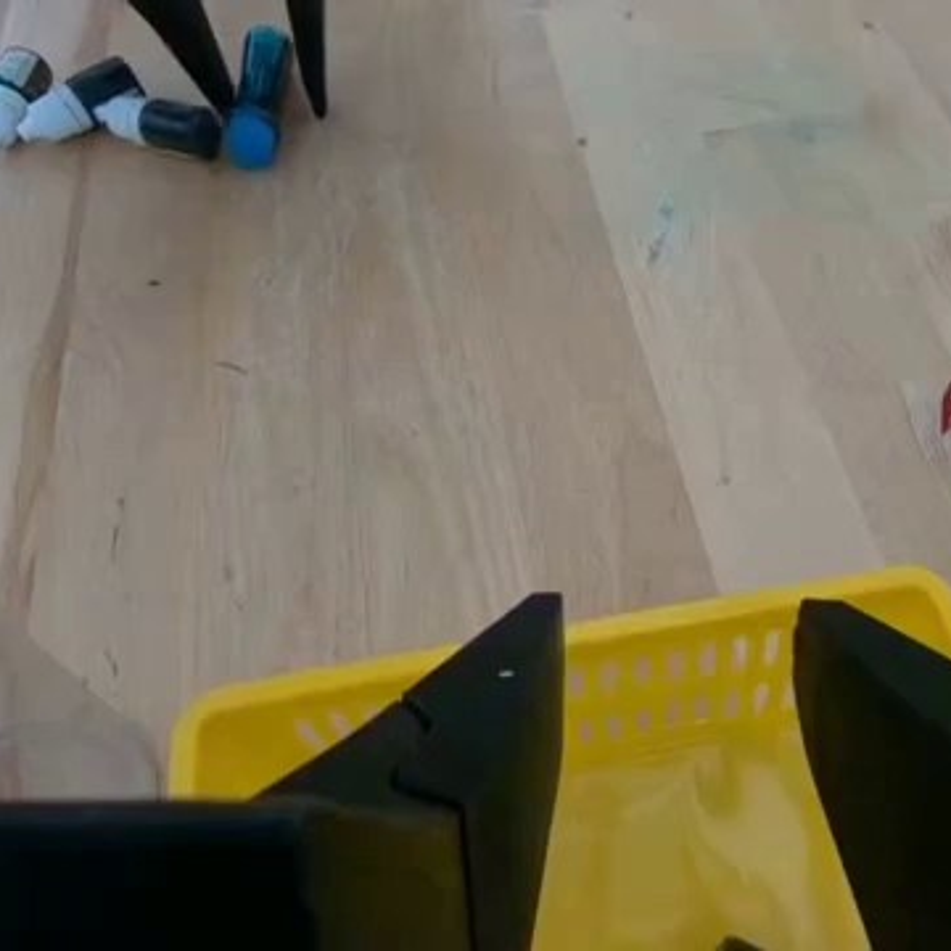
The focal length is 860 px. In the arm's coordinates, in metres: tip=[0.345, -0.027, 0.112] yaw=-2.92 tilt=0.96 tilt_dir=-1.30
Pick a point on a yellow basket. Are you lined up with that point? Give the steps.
Yellow basket: at (616, 701)
Going straight down, the gripper lands at: (667, 824)
Gap right in the image ≈ -0.011 m
Gap up in the image ≈ 0.020 m
Image right, in the arm's axes = (cos(yaw), sin(yaw)) = (cos(-2.92), sin(-2.92)) = (-0.976, -0.220)
Image up, in the arm's axes = (-sin(yaw), cos(yaw)) = (0.220, -0.976)
Move = gap right × image right + gap up × image up = -0.011 × (-0.976, -0.220) + 0.020 × (0.220, -0.976) = (0.015, -0.017) m
Goal = tip + move = (0.345, -0.027) + (0.015, -0.017) = (0.360, -0.044) m
Length of the move = √(0.015² + (-0.017)²) = 0.023 m
Lined up (within 0.02 m)? 0.023 ≥ 0.02, so no
